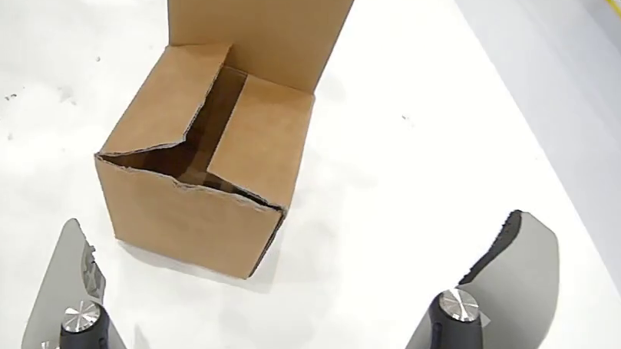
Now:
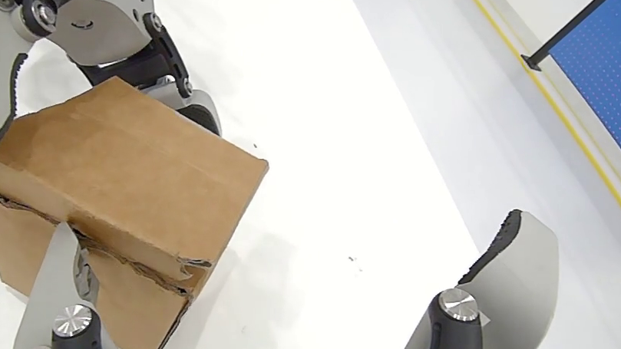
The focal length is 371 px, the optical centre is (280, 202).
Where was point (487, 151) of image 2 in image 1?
[558, 89]
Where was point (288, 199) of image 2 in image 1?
[355, 69]
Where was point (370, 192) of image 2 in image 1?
[424, 68]
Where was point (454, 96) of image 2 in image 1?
[521, 33]
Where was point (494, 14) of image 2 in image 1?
out of view
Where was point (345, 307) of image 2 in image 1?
[406, 145]
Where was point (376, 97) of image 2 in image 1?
out of view
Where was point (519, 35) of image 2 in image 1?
out of view
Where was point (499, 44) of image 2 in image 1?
out of view
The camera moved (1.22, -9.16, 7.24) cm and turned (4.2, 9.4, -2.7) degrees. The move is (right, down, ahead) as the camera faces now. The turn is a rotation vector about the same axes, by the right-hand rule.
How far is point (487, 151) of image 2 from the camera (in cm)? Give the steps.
Match in image 1: (558, 89)
Lens distortion: too large to triangulate
Estimated depth ≈ 173.7 cm
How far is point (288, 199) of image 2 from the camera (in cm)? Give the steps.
Match in image 1: (355, 69)
Lens distortion: small
With the camera's turn undone = (355, 69) rotated by (-4.2, -9.4, 2.7) degrees = (297, 103)
Disparity in y = 103 − 199 = -96 px
Pixels from centre = 103 − 202 = -99 px
Depth = (focal length × move down − pixels from centre × move ahead) / disparity = (371 × (-9.16) − (-99) × 7.24) / (-96) = (-3398.36 − (-716.76)) / (-96) = -2681.6 / (-96) = 27.9 cm
